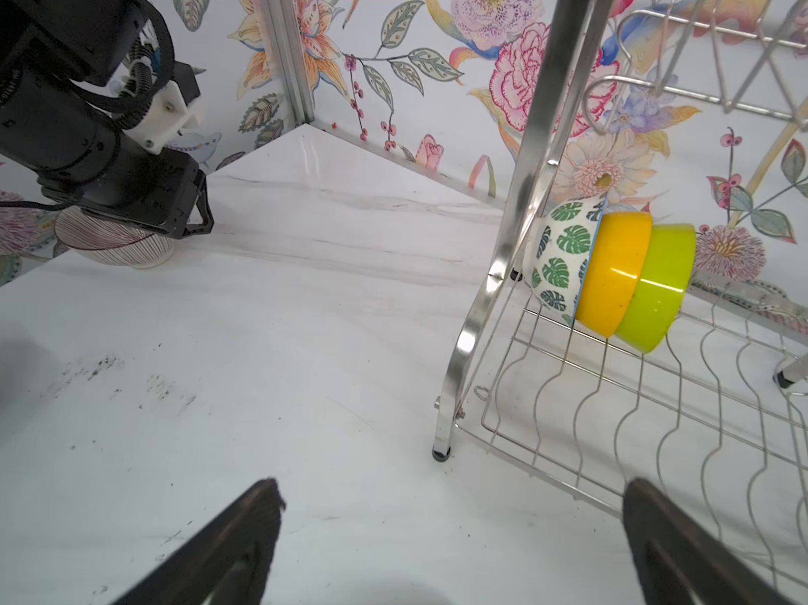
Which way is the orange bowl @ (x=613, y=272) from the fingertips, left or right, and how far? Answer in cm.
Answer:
right 13.4 cm
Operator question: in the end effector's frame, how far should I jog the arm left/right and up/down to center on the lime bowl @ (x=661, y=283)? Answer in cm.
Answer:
right 16.8 cm, down 2.5 cm
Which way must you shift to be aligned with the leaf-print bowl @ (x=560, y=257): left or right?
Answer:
right
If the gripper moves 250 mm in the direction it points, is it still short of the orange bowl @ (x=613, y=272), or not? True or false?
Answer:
false
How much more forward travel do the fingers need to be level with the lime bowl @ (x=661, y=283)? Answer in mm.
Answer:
approximately 184 mm
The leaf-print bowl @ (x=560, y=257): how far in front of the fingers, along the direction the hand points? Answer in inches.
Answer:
approximately 8.1 in
